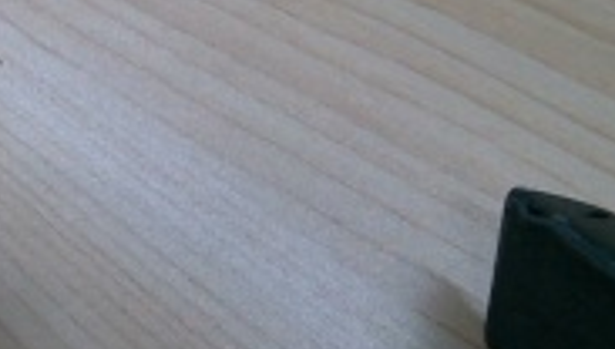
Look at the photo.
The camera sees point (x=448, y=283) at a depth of 109 mm.
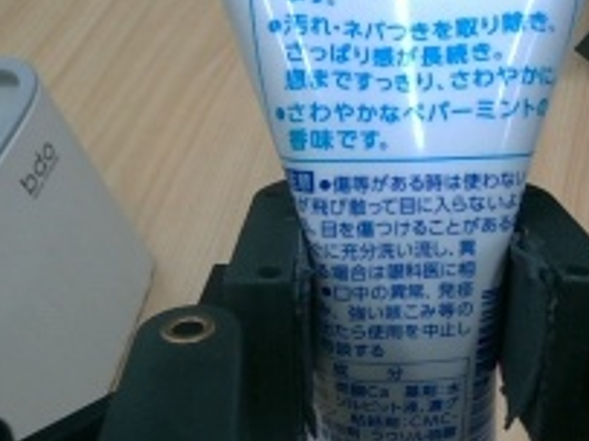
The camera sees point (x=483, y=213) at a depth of 86 mm.
